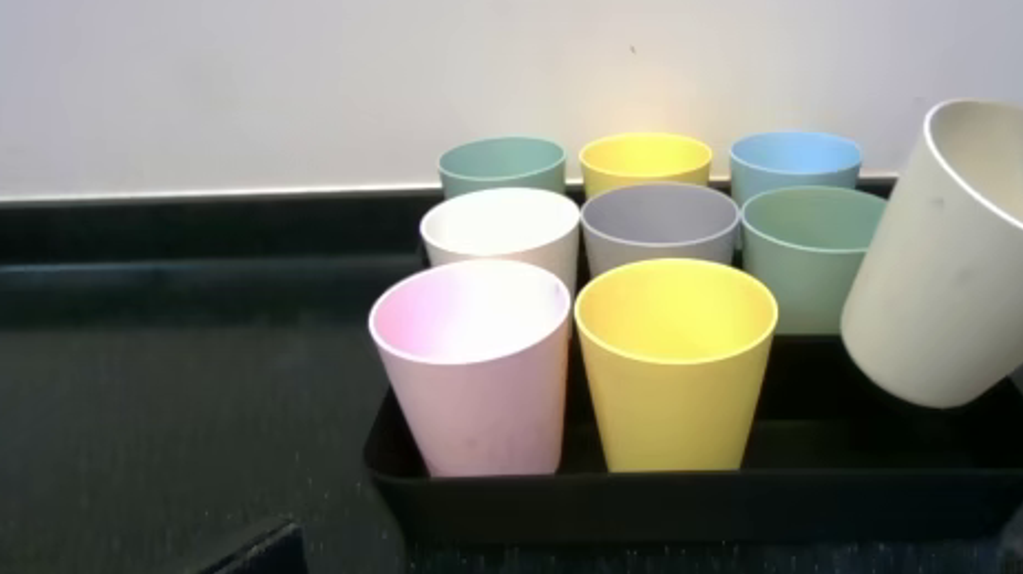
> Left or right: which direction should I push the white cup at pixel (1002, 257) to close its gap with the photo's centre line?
left
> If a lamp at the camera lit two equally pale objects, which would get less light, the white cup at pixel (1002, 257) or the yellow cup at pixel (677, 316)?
the yellow cup
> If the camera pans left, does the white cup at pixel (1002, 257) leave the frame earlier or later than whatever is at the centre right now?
earlier
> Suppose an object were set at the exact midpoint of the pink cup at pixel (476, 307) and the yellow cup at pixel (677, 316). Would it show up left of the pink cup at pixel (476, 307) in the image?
no
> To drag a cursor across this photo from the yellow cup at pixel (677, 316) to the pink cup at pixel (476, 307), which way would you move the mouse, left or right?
left
